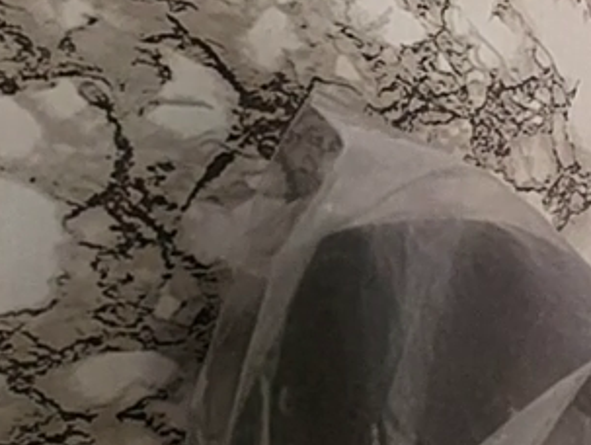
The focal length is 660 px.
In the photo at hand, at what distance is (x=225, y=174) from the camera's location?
12.4 cm

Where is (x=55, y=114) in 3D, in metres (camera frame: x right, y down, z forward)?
(-0.038, -0.018, 0.099)

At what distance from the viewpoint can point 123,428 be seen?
0.358ft

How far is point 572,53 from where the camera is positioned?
242 millimetres

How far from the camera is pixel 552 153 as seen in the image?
22.8 centimetres

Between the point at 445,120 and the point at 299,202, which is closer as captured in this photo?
the point at 299,202

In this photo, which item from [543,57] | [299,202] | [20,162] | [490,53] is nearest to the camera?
[20,162]

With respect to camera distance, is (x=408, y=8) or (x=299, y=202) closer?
(x=299, y=202)

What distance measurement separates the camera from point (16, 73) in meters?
0.094

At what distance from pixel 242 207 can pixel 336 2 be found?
2.13 inches

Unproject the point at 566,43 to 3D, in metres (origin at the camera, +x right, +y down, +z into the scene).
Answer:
(0.106, -0.071, 0.238)

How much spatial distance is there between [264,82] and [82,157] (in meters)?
0.043

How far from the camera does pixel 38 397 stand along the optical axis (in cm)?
9.8

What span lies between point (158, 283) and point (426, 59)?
97 millimetres

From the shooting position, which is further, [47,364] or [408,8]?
[408,8]

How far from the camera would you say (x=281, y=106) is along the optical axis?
134 millimetres

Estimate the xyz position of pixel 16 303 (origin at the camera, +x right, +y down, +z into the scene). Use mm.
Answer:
(-43, 12, 95)

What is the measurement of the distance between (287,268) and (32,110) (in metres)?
0.054

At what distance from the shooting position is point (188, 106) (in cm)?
11.8

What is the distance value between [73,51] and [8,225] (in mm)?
30

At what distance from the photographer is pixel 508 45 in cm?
20.2

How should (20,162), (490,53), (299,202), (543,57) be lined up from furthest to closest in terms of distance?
(543,57) → (490,53) → (299,202) → (20,162)
